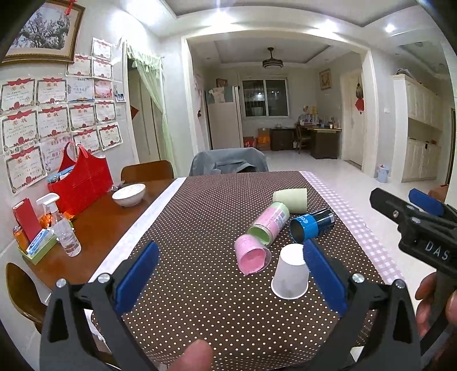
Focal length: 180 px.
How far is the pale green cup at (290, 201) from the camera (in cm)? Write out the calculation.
True size ≈ 10.3 cm
Endpoints: (272, 201), (307, 201)
Size in pixels = 307 − 272 = 35 px
Distance = focal length × true size / size in pixels = 180 × 10.3 / 35 = 53.0 cm
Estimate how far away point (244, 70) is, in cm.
413.5
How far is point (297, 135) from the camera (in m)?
4.263
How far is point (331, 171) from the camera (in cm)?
285.9
